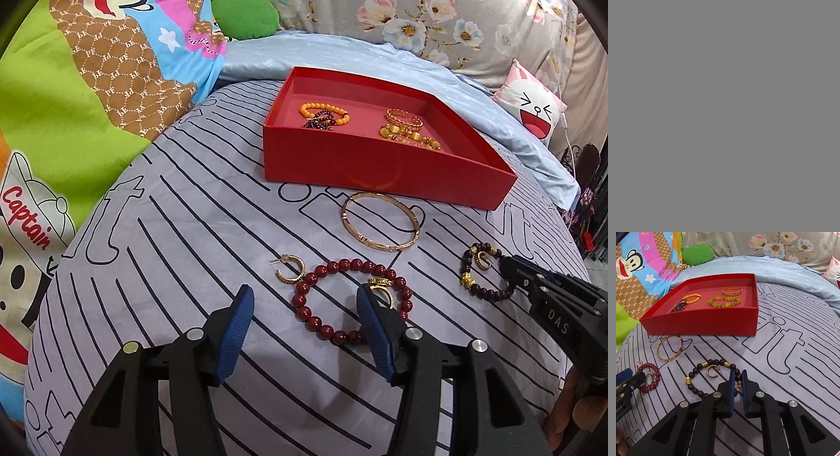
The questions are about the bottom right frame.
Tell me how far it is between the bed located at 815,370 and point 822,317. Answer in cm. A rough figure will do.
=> 17 centimeters.
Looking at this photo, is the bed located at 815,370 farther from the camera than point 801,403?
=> Yes.
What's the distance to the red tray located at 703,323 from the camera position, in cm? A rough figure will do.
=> 15 centimeters.
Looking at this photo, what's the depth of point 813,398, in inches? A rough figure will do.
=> 3 inches.
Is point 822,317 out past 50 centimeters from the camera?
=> No.
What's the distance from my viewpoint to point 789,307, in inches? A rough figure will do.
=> 8 inches.
